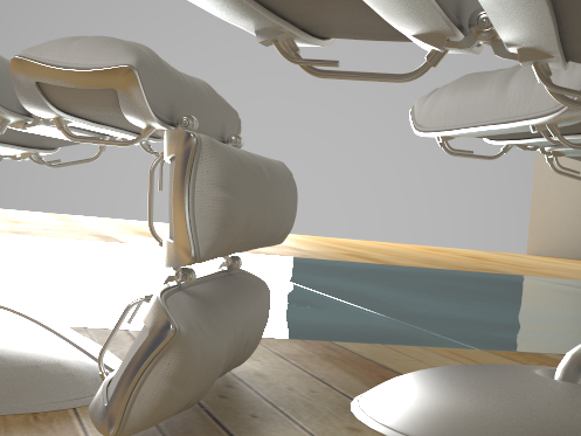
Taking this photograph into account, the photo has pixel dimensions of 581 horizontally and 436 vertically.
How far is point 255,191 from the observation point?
104 cm

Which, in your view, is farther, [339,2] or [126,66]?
[126,66]

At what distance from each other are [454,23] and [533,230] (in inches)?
288

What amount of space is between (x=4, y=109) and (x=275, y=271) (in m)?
2.42

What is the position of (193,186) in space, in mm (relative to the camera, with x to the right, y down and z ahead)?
(-88, -29, 941)

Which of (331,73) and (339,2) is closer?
(339,2)

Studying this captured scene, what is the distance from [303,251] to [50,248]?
166 cm

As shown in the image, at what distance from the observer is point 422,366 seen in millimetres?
1670

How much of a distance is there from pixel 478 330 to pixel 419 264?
2.49 meters

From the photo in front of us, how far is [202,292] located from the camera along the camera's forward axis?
114 cm

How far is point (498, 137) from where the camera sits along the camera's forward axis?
53.6 inches

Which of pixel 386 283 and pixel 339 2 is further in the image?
pixel 386 283

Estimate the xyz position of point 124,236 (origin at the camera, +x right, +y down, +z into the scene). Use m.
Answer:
(-0.75, 0.08, 4.68)

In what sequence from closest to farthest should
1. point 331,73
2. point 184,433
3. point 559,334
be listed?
1. point 331,73
2. point 184,433
3. point 559,334

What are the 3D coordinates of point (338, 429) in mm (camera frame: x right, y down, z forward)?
(52, 232, 1147)

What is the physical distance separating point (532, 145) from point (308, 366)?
47 centimetres

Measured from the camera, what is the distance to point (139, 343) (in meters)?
0.97

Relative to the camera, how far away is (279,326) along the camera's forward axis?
1.99 m

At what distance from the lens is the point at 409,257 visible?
5.36 meters

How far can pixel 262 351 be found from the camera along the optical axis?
166 centimetres

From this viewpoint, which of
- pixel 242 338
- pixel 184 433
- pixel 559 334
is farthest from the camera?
pixel 559 334

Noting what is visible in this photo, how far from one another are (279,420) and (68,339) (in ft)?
0.89

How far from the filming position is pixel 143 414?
959 mm
